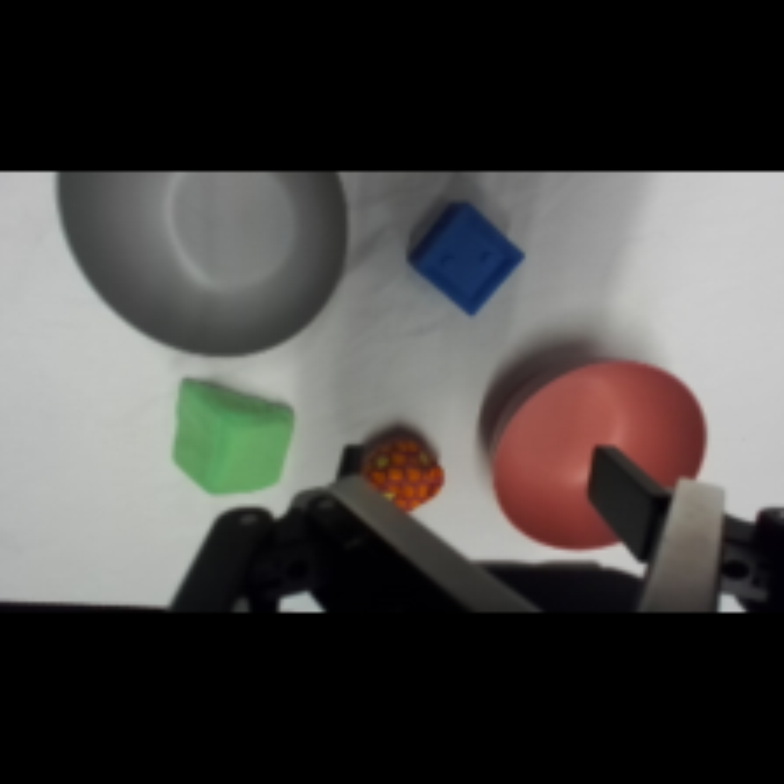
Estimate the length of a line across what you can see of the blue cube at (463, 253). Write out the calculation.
Real size ≈ 5.1 cm
Opposite edges: (438, 284), (488, 226)
Apparent size = √((488 - 438)² + (284 - 226)²) = 77 px
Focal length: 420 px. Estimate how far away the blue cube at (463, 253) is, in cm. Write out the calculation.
Distance = focal length × real size / apparent size = 420 × 5.1 / 77 = 27.8 cm
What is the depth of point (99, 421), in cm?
37.3
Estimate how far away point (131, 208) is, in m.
0.30
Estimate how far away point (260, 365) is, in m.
0.36
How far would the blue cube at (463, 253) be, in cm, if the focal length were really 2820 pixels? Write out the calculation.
Distance = focal length × real size / apparent size = 2820 × 5.1 / 77 = 186.8 cm
